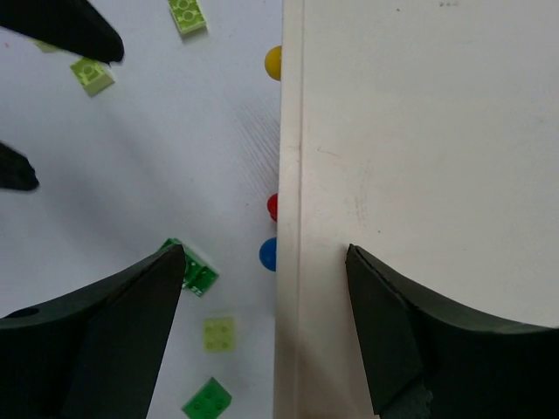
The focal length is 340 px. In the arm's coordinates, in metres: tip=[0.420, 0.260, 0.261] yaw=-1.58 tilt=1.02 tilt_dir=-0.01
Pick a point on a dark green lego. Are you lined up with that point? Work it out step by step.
Dark green lego: pixel (212, 399)
Where the gripper would land if it went straight down: (268, 254)
Gap right in the image ≈ -0.065 m
Gap up in the image ≈ -0.151 m
Image right, in the arm's axes = (cos(yaw), sin(yaw)) = (cos(-1.58), sin(-1.58)) = (-0.009, -1.000)
Image up, in the arm's axes = (-sin(yaw), cos(yaw)) = (1.000, -0.009)
Move = gap right × image right + gap up × image up = -0.065 × (-0.009, -1.000) + (-0.151) × (1.000, -0.009) = (-0.150, 0.066) m
New position = tip + move = (0.420, 0.260) + (-0.150, 0.066) = (0.270, 0.326) m
Distance to move = √((-0.150)² + 0.066²) = 0.164 m
Lined up (within 0.02 m)? 0.164 ≥ 0.02, so no
